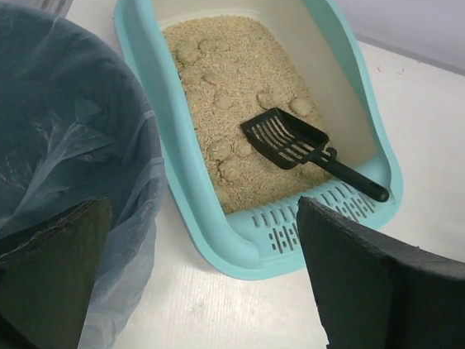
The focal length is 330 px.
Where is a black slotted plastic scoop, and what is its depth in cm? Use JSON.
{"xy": [289, 142], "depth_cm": 51.8}
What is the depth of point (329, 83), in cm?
52.9
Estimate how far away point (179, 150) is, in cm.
38.0
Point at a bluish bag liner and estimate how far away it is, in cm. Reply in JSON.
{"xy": [47, 122], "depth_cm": 34.1}
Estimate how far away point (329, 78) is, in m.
0.524
